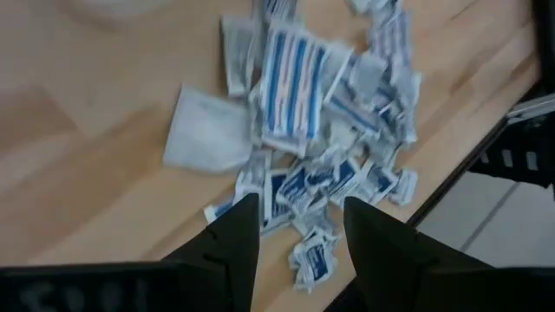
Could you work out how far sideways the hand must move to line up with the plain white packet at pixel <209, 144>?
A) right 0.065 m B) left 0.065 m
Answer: B
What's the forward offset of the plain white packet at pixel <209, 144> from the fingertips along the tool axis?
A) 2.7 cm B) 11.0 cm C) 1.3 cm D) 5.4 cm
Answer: B
